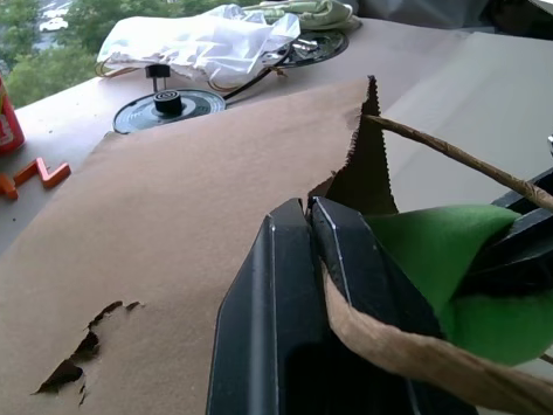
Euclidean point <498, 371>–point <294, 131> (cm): 10.5
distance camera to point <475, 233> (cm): 13.9
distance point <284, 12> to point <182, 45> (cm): 19.0
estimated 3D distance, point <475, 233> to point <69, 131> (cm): 46.9
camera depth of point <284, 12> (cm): 68.3
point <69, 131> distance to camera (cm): 49.8
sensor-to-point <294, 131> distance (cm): 15.4
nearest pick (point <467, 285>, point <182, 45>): point <467, 285>
